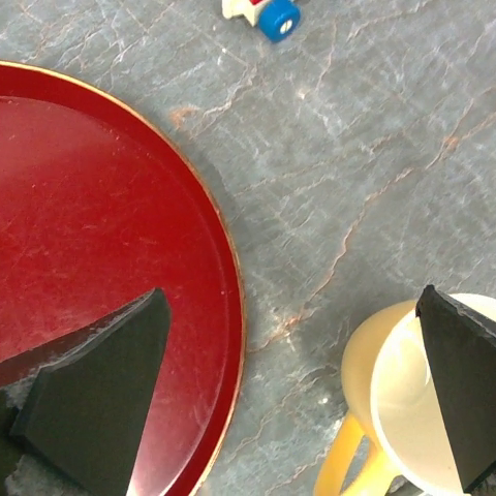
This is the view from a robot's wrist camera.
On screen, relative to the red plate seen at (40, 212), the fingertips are lower.
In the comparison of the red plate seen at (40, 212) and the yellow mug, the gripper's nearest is the yellow mug.
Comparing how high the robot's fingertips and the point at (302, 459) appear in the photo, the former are higher.
